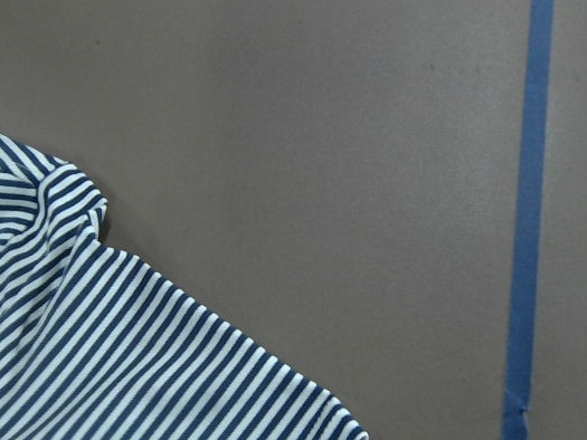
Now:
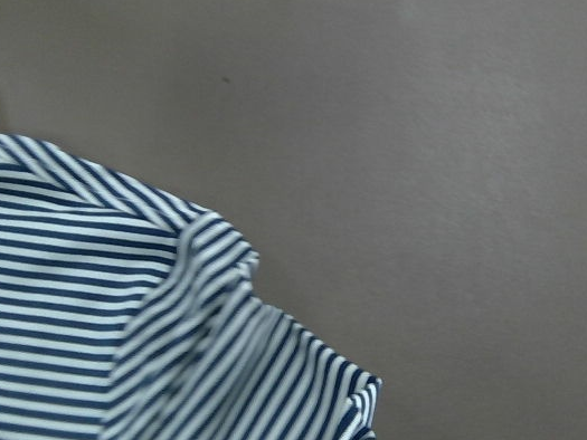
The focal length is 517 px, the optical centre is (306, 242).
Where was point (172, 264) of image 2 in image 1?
[33, 212]
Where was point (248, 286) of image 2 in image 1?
[93, 230]
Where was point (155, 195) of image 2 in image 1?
[22, 151]
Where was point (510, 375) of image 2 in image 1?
[331, 304]
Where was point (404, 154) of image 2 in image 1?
[251, 107]
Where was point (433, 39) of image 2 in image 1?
out of view
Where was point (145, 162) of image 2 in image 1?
[20, 122]
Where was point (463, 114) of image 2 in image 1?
[308, 68]
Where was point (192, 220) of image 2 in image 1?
[50, 172]
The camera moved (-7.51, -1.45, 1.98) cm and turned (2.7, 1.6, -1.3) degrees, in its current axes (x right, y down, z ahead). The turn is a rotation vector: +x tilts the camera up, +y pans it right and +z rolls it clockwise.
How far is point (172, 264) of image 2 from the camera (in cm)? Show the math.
Same point in image 1: (33, 212)
Lens distortion: small
With the camera's turn undone = (33, 212) rotated by (-2.7, -1.6, 1.3) degrees = (15, 230)
Disparity in x = 15 − 172 = -157 px
Pixels from centre = 15 − 306 = -291 px
Depth = (focal length × move right − pixels from centre × move ahead) / disparity = (517 × (-7.51) − (-291) × 1.98) / (-157) = (-3882.67 − (-576.18)) / (-157) = -3306.49 / (-157) = 21.1 cm
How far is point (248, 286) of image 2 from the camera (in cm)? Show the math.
Same point in image 1: (93, 230)
Lens distortion: small
With the camera's turn undone = (93, 230) rotated by (-2.7, -1.6, 1.3) degrees = (76, 249)
Disparity in x = 76 − 248 = -172 px
Pixels from centre = 76 − 306 = -230 px
Depth = (focal length × move right − pixels from centre × move ahead) / disparity = (517 × (-7.51) − (-230) × 1.98) / (-172) = (-3882.67 − (-455.4)) / (-172) = -3427.27 / (-172) = 19.9 cm
